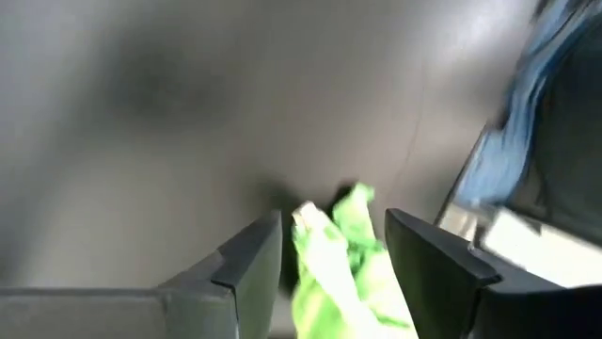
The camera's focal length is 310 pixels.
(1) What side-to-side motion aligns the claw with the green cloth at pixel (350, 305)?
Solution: 1.4 cm to the right
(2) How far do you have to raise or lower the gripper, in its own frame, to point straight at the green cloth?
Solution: 6.5 cm down
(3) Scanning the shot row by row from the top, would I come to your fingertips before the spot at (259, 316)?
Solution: Yes
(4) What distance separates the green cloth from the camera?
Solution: About 15.9 cm
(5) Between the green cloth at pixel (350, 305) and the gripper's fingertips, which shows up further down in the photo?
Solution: The green cloth at pixel (350, 305)
